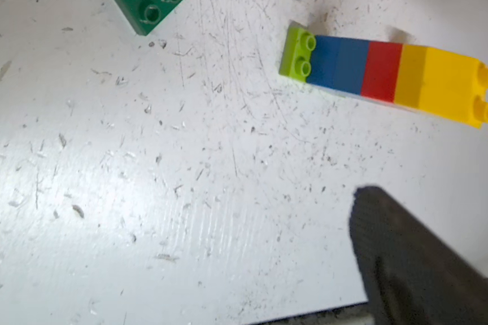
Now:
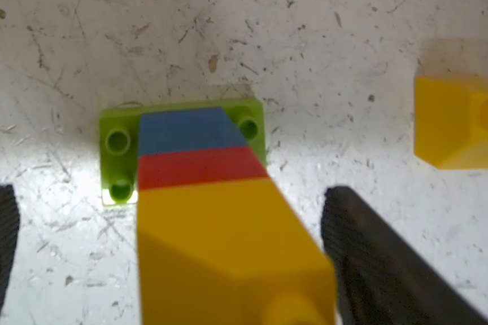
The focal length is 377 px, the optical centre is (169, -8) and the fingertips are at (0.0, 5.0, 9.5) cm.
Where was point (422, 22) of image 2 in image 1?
[392, 19]
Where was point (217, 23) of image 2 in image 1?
out of view
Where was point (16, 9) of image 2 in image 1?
out of view
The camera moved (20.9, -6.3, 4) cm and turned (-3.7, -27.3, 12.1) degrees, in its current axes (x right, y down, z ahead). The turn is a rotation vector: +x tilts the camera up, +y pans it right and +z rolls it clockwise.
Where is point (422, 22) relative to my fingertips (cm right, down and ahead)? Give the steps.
Same point in image 1: (392, 19)
Lens distortion: small
With the camera's turn undone = (392, 19) rotated by (3.7, 27.3, -12.1) degrees = (768, -101)
Shift in x = 768 - 422 = 346 px
Pixels from centre = 768 - 169 = 599 px
Depth = (focal length × move right - pixels from centre × move ahead) / shift = (377 × 20.9 - 599 × 4) / 346 = (7879.3 - 2396) / 346 = 5483.3 / 346 = 15.8 cm
Right of the camera = (x - centre x) × depth / focal length = (422 - 169) × 15.8 / 377 = 10.6 cm
Down from the camera = (y - centre y) × depth / focal length = (22 - (-8)) × 15.8 / 377 = 1.3 cm
From the fingertips = (right, down, depth) - fingertips = (10.6, 1.3, 15.8) - (0.0, 5.0, 9.5) = (10.6, -3.7, 6.3) cm
Would closing now pinch that exact spot? no
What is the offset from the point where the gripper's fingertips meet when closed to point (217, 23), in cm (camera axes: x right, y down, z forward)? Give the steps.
Same point in image 1: out of view, so can't triangulate
Depth ≈ 15.2 cm
Right of the camera = (x - centre x) × depth / focal length = (217 - 169) × 15.2 / 377 = 1.9 cm
Down from the camera = (y - centre y) × depth / focal length = (23 - (-8)) × 15.2 / 377 = 1.2 cm
From the fingertips = (right, down, depth) - fingertips = (1.9, 1.2, 15.2) - (0.0, 5.0, 9.5) = (1.9, -3.8, 5.7) cm
Would closing now pinch that exact spot? no
